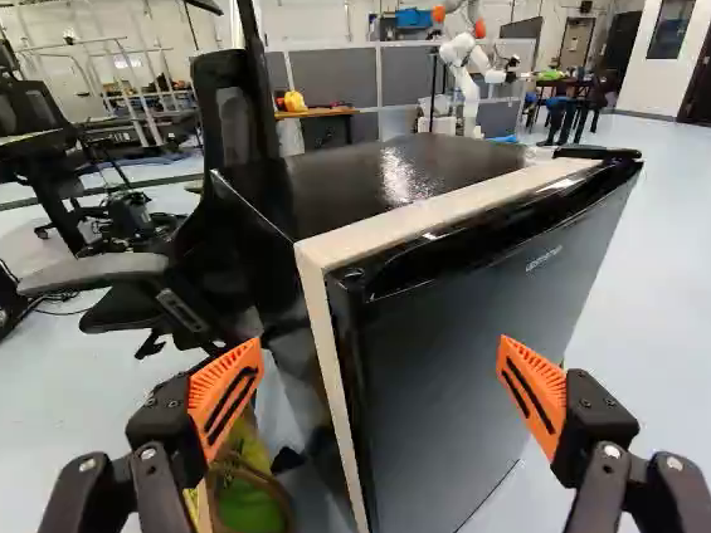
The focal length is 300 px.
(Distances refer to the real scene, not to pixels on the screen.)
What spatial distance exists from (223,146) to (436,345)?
580 mm

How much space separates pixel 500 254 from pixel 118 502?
26.7 cm

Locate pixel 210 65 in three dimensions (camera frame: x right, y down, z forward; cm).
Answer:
(-25.7, -35.9, 56.9)

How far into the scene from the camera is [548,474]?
2.317ft

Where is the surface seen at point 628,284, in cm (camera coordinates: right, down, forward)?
(133.2, 8.8, 134.9)

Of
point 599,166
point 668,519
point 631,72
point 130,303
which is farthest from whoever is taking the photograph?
point 631,72

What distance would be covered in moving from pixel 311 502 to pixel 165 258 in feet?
2.213

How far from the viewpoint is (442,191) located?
30.6 cm

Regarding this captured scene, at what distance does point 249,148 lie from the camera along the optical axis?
706 millimetres

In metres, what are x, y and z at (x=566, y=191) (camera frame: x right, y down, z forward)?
(0.220, -0.078, 0.299)

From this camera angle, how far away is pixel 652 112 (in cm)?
511.4

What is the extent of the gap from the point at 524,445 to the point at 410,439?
61.6 cm

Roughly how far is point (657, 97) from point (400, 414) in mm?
7828

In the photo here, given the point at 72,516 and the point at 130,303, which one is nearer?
the point at 72,516

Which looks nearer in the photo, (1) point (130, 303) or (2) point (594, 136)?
(1) point (130, 303)

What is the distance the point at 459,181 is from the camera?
1.089ft

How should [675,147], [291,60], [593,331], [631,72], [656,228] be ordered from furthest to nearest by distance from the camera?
[631,72], [675,147], [291,60], [656,228], [593,331]

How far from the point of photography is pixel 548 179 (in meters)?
0.323

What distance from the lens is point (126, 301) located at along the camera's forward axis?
78.7 centimetres

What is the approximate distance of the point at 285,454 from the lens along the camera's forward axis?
0.820 m

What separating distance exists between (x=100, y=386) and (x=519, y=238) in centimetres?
144.8

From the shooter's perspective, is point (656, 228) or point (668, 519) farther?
point (656, 228)

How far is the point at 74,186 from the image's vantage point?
2.240 meters
